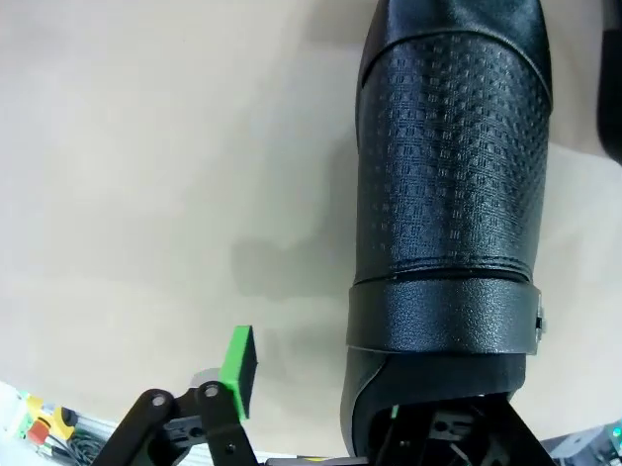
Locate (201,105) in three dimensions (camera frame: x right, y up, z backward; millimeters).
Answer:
(-49, 58, -151)

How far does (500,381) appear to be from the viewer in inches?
3.41

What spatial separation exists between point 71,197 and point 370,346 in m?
0.177

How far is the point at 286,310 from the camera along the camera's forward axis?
20.0cm

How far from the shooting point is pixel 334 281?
7.49 inches

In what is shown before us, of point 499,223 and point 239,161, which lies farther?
point 239,161

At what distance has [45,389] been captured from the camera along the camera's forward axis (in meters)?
0.260

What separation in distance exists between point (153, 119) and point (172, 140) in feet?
0.047

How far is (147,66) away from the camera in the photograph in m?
0.142

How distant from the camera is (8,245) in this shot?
0.616 feet

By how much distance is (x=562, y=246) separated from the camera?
177 mm

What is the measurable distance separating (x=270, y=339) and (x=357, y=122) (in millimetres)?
136

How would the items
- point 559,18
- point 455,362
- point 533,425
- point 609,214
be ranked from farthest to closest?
1. point 533,425
2. point 609,214
3. point 559,18
4. point 455,362

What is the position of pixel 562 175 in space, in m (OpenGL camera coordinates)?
(0.134, 0.032, -0.158)

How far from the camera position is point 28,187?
0.554 ft

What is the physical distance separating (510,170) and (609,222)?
0.141 meters

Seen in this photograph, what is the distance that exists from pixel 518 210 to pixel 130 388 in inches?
11.18

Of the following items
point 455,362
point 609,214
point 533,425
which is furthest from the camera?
point 533,425

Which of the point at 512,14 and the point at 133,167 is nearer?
the point at 512,14

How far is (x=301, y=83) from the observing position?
0.479ft

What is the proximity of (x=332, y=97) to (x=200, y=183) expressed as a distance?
74mm

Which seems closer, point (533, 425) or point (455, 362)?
point (455, 362)

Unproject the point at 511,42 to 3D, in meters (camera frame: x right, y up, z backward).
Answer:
(0.070, 0.067, -0.099)
